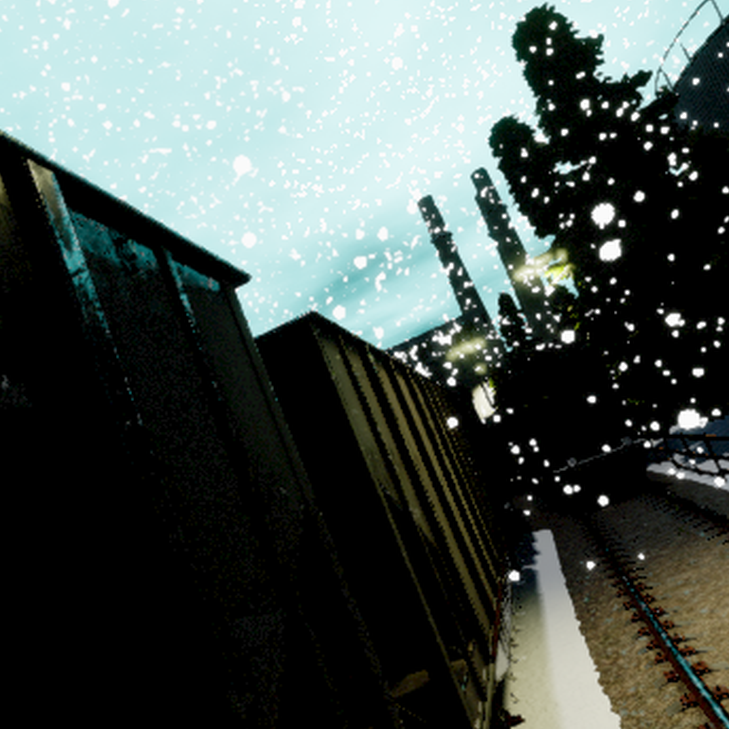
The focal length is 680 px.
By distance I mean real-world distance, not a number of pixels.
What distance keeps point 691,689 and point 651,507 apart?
39.4ft

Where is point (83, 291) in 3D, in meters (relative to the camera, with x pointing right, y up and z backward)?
(-0.77, 0.20, -1.78)

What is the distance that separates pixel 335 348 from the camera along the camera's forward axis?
5.09 metres

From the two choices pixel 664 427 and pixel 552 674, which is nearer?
pixel 552 674

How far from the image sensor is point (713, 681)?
7162 millimetres

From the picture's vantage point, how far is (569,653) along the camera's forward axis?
9594 mm

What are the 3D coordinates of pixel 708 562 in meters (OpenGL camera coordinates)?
(5.55, -3.27, -11.49)

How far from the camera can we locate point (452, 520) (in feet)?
22.2

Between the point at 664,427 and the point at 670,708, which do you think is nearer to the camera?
the point at 670,708

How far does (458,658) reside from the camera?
17.6 feet

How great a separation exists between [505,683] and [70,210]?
8716 millimetres

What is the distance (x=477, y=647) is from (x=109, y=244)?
4.54 meters

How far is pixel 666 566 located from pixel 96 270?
12.3m

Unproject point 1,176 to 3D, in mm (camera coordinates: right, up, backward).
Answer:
(-991, 507, -1788)

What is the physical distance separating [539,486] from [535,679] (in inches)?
1037

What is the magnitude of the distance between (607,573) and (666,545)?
1.47 metres

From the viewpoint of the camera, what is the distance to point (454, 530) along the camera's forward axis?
266 inches

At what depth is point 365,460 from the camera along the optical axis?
14.4 feet

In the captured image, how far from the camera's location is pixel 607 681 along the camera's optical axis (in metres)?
8.29

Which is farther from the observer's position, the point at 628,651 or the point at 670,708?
the point at 628,651

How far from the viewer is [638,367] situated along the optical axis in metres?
29.6

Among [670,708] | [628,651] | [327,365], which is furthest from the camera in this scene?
[628,651]

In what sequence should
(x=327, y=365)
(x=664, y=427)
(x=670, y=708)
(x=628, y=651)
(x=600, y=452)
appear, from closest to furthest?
(x=327, y=365) < (x=670, y=708) < (x=628, y=651) < (x=600, y=452) < (x=664, y=427)
